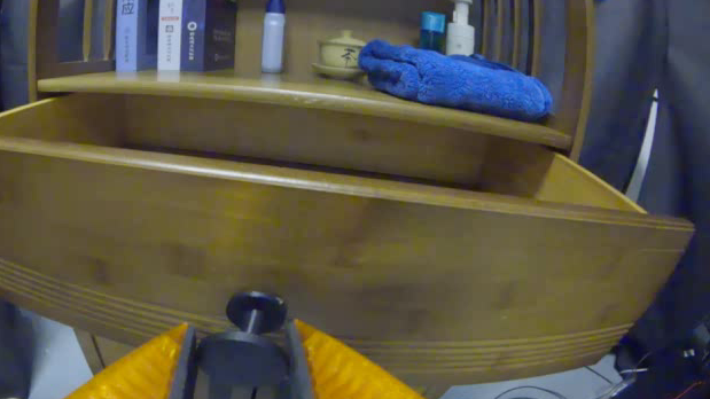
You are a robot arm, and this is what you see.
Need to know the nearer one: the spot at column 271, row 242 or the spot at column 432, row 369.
spot at column 271, row 242

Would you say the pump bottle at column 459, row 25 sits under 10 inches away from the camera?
No.

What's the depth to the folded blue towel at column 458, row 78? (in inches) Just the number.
12.6

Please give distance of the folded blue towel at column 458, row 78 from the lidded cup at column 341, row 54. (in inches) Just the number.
9.1

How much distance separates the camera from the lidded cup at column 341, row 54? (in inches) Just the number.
19.4

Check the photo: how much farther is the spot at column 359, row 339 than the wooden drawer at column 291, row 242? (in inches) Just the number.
1.1

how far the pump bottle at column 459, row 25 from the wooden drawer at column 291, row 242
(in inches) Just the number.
20.3

